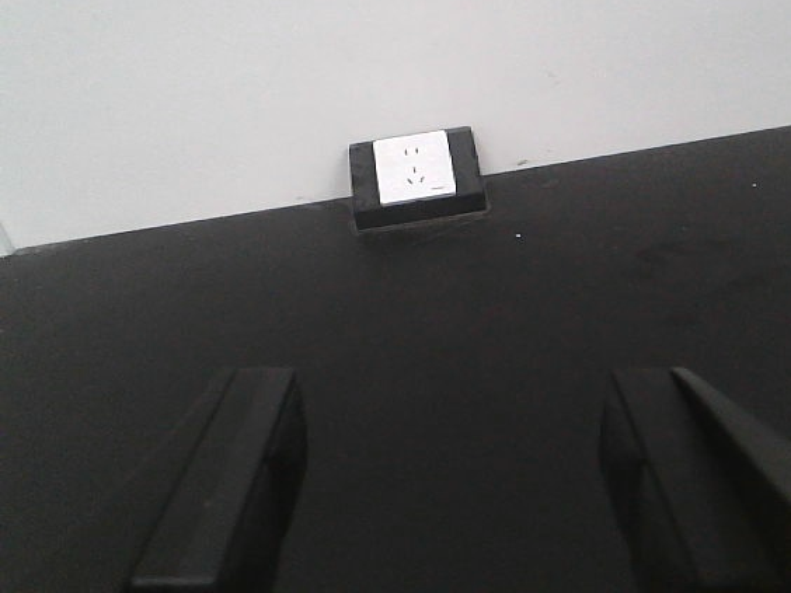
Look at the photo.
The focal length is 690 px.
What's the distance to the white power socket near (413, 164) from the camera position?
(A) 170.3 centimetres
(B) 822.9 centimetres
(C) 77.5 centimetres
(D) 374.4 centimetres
C

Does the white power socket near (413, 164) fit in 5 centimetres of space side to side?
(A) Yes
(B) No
B

